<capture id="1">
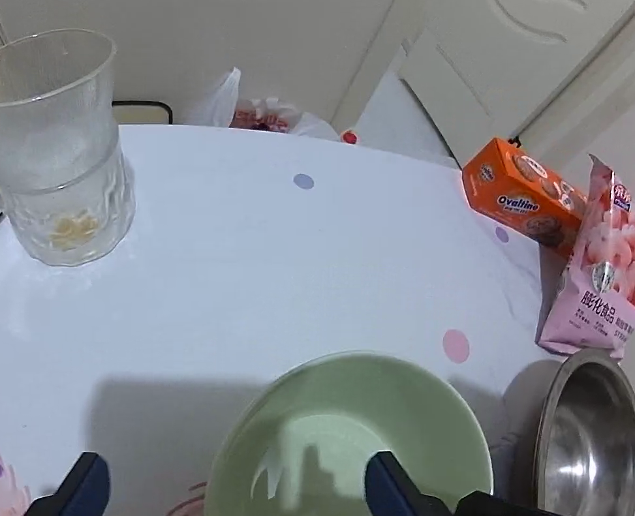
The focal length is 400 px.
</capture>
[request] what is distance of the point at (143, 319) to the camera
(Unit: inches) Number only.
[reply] 7.9
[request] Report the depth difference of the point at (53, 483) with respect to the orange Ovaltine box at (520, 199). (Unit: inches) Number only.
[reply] -7.0
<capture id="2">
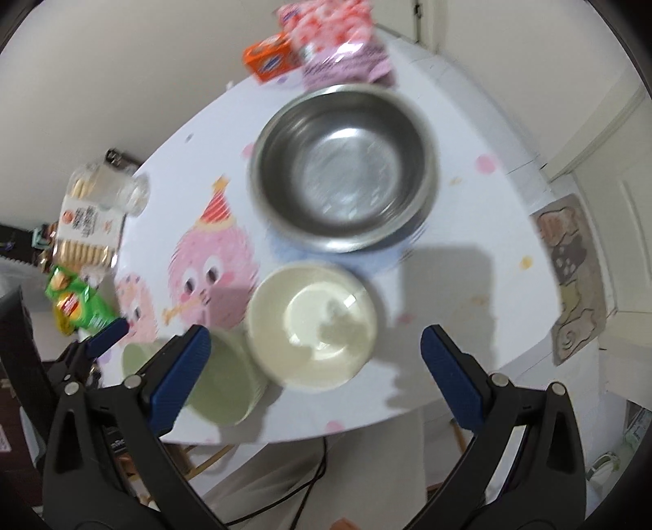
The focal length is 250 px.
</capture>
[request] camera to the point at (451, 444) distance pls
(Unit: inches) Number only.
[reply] 28.3
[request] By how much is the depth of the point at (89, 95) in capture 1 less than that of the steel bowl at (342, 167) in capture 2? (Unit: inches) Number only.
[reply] 5.4
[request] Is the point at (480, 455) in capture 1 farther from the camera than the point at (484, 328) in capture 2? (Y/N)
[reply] N
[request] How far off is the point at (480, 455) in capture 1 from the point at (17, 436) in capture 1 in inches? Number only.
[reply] 8.8
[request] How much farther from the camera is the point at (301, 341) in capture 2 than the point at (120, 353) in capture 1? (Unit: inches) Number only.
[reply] 2.8
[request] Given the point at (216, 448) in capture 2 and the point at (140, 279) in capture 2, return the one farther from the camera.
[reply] point at (216, 448) in capture 2
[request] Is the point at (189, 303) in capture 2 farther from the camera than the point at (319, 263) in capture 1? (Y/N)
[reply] Y
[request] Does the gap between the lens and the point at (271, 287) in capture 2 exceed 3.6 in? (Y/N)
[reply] Y
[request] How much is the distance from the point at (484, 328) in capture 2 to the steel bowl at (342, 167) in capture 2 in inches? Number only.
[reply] 9.2
